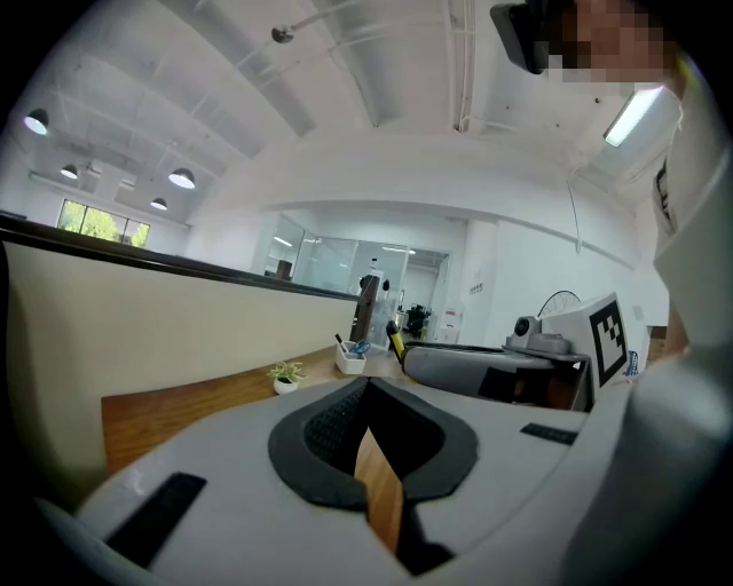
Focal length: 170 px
depth of point x=346, y=297
In metres, please.
=> Around 1.12 m
How far away does point x=384, y=279 sit from the point where this was shot, in metres?
=> Around 3.81 m
Estimate the true distance between point x=255, y=205 and point x=292, y=195. In metres, please.
=> Around 0.94 m
Where along the depth axis is point x=435, y=234, counting from the camera, in metres?
=> Around 3.40 m
Is the distance from the camera to point x=510, y=329 smaller than the distance from the camera to point x=292, y=195? Reply YES or NO.
=> YES
distance from camera to point x=255, y=205, in metres?
=> Around 2.68 m
